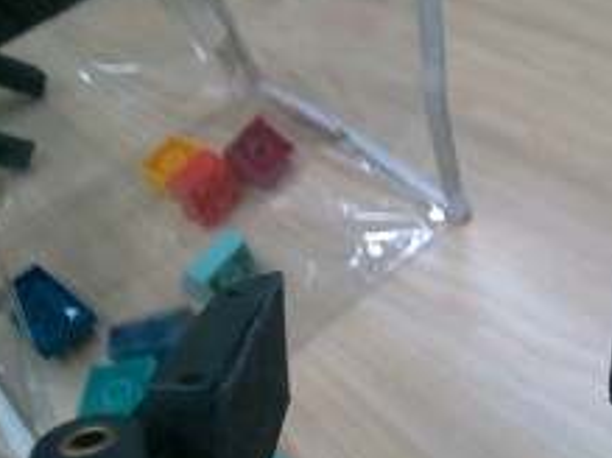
[INFO] depth difference (the surface at (496, 1) farther than the surface at (493, 353)) (inches): 7.3
[INFO] nearest pick (the surface at (353, 339), the surface at (588, 434)): surface at (588, 434)
[INFO] distance camera to the surface at (46, 339) (inches): 12.7
[INFO] camera depth of the surface at (12, 319) (inches): 14.0
[INFO] the surface at (155, 26) depth (inches): 20.7
[INFO] 3D dist the surface at (588, 434) to the surface at (496, 1) (inches): 13.6
